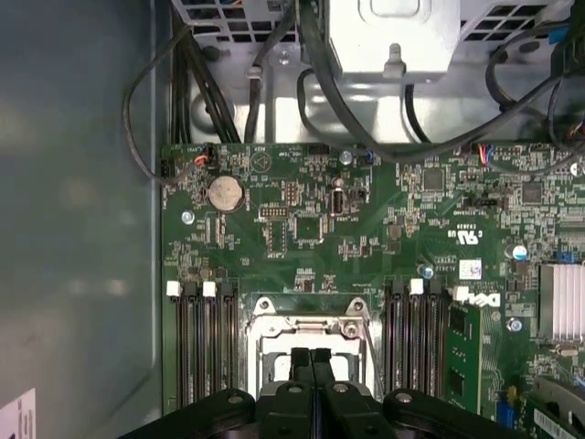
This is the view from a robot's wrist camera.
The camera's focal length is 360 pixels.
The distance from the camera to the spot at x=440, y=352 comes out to 21.0 cm.
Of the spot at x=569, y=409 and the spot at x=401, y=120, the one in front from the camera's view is the spot at x=569, y=409.
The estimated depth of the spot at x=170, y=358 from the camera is 21.8 cm.
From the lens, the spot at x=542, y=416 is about 18.1 cm away.
